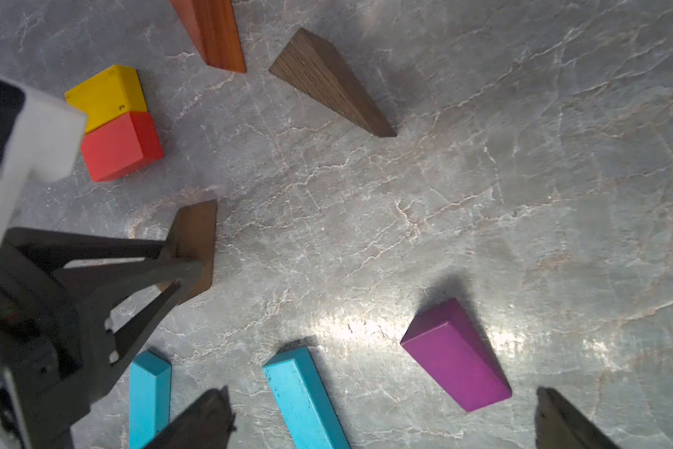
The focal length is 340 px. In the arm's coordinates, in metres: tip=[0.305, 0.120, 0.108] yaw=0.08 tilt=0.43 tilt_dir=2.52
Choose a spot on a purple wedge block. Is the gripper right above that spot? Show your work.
Purple wedge block: at (443, 343)
Going straight down, the gripper lands at: (437, 284)
Gap right in the image ≈ 0.007 m
Gap up in the image ≈ -0.020 m
Image right, in the arm's axes = (cos(yaw), sin(yaw)) = (cos(0.08), sin(0.08)) = (0.997, 0.080)
Image up, in the arm's axes = (-sin(yaw), cos(yaw)) = (-0.080, 0.997)
Move = gap right * image right + gap up * image up = 0.007 * (0.997, 0.080) + (-0.020) * (-0.080, 0.997) = (0.009, -0.019) m
Target = tip + move = (0.305, 0.120) + (0.009, -0.019) = (0.314, 0.101) m
Distance to move = sqrt(0.009^2 + (-0.019)^2) = 0.021 m
Lined up (within 0.02 m)? 0.021 >= 0.02, so no
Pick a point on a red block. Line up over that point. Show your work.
Red block: at (119, 147)
Going straight down, the gripper lands at: (437, 284)
Gap right in the image ≈ -0.215 m
Gap up in the image ≈ 0.068 m
Image right, in the arm's axes = (cos(yaw), sin(yaw)) = (cos(0.08), sin(0.08)) = (0.997, 0.080)
Image up, in the arm's axes = (-sin(yaw), cos(yaw)) = (-0.080, 0.997)
Move = gap right * image right + gap up * image up = -0.215 * (0.997, 0.080) + 0.068 * (-0.080, 0.997) = (-0.220, 0.051) m
Target = tip + move = (0.305, 0.120) + (-0.220, 0.051) = (0.085, 0.171) m
Distance to move = sqrt((-0.220)^2 + 0.051^2) = 0.226 m
Lined up before moving (within 0.02 m)? 0.226 >= 0.02, so no
